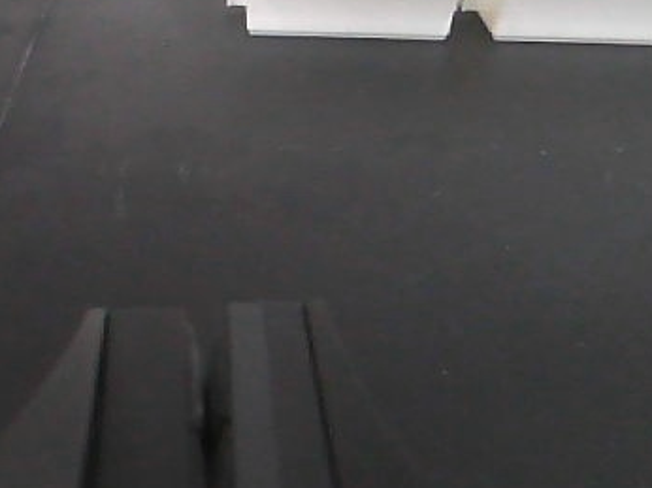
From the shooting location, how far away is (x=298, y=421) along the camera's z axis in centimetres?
9.3

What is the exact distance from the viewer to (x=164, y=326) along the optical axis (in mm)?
109

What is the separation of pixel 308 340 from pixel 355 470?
0.022 m

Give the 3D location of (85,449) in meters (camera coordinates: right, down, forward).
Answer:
(-0.021, 0.018, 0.084)

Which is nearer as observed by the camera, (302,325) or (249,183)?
(302,325)

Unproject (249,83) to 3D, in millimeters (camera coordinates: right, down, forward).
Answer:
(-43, -92, 530)

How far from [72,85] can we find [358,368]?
257mm

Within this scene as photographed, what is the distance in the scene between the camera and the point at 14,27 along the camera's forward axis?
569mm

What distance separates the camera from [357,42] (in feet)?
1.933

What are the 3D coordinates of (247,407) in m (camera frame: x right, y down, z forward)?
(-0.008, 0.016, 0.093)

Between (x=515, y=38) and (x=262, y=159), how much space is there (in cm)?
22.6

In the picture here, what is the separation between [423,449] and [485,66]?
309mm

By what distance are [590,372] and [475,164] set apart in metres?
0.143

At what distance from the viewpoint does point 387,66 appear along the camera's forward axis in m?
0.564

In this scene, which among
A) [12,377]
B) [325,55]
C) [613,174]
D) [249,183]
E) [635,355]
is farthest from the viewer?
[325,55]

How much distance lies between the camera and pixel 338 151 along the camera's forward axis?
1.566ft

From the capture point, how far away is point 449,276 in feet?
1.326

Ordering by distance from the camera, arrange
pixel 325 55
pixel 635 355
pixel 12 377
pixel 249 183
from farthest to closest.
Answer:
pixel 325 55 > pixel 249 183 > pixel 635 355 > pixel 12 377

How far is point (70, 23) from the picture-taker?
1.906 feet

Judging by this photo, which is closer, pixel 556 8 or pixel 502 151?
pixel 502 151

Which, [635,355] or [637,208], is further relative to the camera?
[637,208]

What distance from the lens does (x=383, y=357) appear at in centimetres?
36.1
